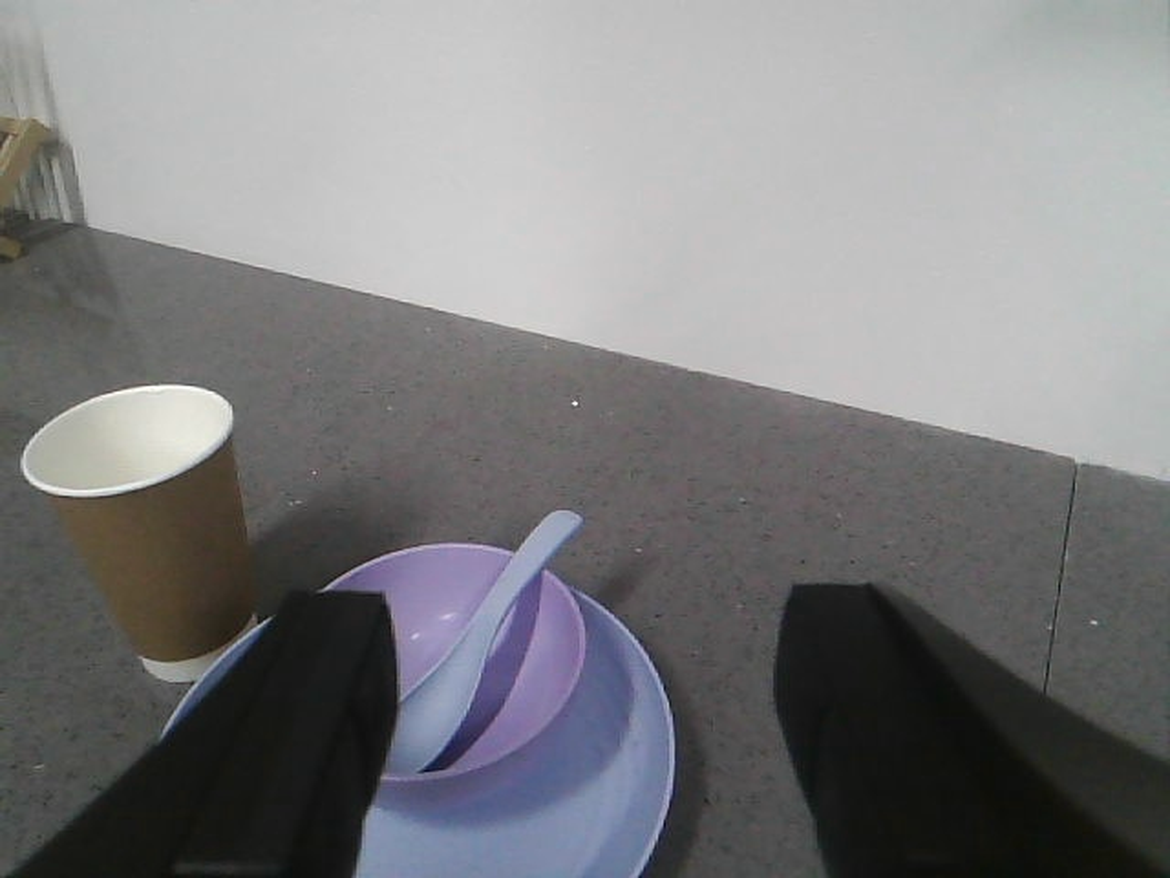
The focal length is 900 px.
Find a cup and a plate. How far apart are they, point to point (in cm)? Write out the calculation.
Cup: at (106, 458), depth: about 45.0 cm
Plate: at (574, 805), depth: about 39.5 cm
Offset in the image plane: about 27.5 cm
Depth offset = 45.0 - 39.5 = 5.5 cm
Distance = sqrt(offset in the image plane^2 + depth offset^2) = sqrt(27.5^2 + 5.5^2) = 28.0 cm
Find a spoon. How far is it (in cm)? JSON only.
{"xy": [432, 712], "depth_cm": 43.2}
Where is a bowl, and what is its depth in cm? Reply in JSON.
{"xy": [436, 584], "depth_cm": 46.0}
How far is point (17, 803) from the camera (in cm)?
40.7
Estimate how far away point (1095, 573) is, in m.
0.521
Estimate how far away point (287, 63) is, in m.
0.769
